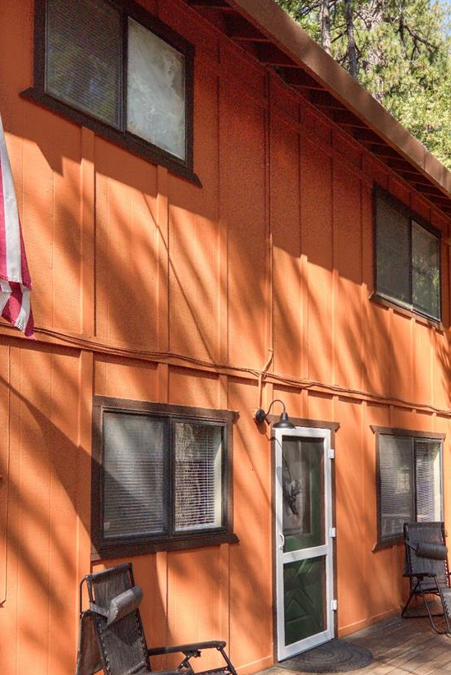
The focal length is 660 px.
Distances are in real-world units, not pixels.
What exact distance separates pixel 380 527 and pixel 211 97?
450cm

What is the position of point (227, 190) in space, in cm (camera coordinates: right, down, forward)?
(3, -114, 545)

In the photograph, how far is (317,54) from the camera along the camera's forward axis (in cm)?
573

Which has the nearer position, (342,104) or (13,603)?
(13,603)

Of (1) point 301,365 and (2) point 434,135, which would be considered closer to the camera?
(1) point 301,365

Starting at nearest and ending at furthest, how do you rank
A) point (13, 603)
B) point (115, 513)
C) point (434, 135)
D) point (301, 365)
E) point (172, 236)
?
point (13, 603) < point (115, 513) < point (172, 236) < point (301, 365) < point (434, 135)

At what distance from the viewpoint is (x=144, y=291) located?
456 centimetres

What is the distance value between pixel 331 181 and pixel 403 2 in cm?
1045

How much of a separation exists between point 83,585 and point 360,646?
123 inches

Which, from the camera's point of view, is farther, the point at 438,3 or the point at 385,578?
the point at 438,3

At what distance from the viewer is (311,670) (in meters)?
5.02

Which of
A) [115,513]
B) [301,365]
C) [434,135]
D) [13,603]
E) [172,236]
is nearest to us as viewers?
[13,603]

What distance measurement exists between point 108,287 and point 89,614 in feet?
6.62

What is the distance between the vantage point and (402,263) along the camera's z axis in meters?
8.06

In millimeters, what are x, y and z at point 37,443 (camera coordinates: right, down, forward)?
(-1069, 614, 3730)

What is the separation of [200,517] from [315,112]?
409cm

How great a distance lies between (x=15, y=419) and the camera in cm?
366

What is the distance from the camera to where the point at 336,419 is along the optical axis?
6.45 meters

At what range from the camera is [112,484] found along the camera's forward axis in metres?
4.13

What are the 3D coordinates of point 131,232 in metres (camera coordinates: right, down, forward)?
(-0.62, -0.67, 4.53)

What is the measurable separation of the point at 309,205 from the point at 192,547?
346cm

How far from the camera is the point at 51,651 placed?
357cm

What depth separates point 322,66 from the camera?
19.1ft
